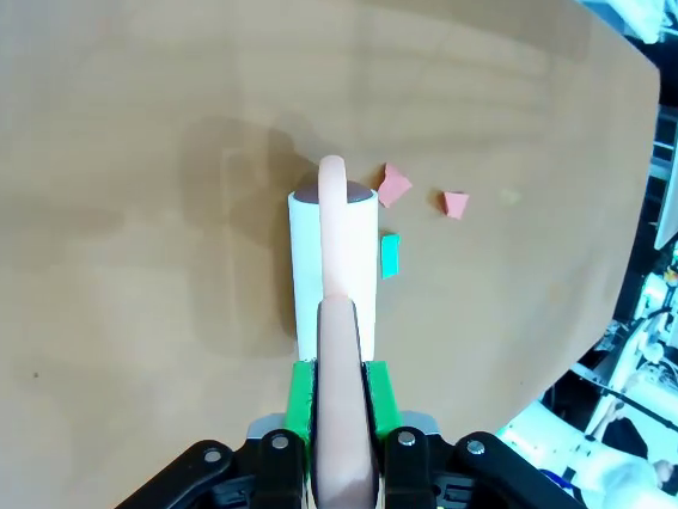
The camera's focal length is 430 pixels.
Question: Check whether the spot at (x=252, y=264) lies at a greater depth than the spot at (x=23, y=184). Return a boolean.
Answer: True

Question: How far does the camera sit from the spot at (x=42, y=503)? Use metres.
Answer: 0.185

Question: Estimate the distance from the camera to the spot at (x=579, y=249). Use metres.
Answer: 0.545

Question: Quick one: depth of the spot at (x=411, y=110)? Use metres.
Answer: 0.268

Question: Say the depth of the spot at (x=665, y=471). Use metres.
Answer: 1.736

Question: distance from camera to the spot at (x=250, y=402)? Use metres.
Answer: 0.263

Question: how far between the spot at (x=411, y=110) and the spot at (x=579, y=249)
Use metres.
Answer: 0.410

